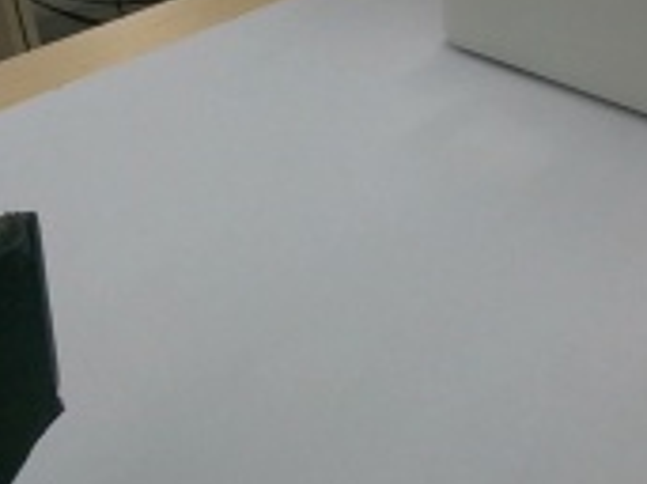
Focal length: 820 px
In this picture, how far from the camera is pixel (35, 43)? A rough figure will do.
Roughly 176 centimetres

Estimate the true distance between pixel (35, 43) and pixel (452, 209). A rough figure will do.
Roughly 162 centimetres

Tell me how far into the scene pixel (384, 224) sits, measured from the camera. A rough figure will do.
Roughly 33 centimetres

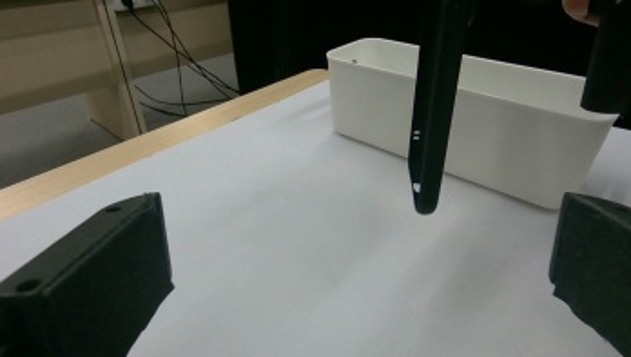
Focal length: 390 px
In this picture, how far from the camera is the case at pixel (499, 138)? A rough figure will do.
Roughly 34 centimetres

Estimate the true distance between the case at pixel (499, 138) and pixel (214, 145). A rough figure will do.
Roughly 30 centimetres

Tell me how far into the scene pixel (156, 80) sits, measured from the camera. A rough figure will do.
Roughly 198 centimetres

